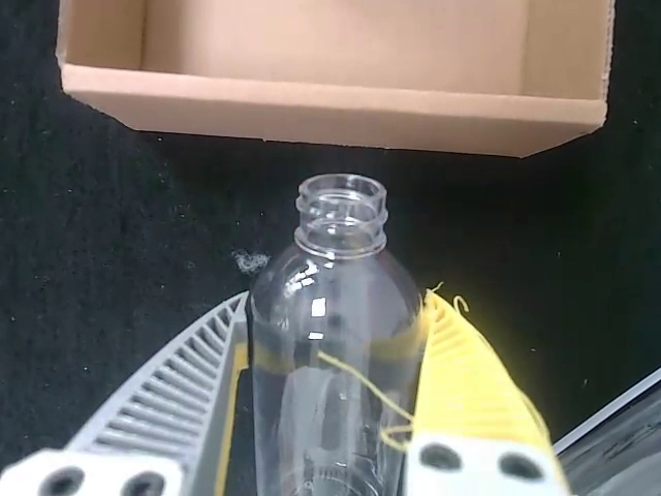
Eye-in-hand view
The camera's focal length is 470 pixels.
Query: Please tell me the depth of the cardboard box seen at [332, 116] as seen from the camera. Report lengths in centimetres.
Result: 15.1 cm.
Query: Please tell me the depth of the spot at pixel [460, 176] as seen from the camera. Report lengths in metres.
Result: 0.194 m.
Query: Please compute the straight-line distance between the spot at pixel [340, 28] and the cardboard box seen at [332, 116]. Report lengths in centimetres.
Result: 6.4 cm.
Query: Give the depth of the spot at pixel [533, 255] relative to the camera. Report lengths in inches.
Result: 7.5 in.
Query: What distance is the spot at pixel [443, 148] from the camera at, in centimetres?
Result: 18.8 cm.
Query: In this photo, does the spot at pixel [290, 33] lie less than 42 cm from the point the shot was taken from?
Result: Yes.
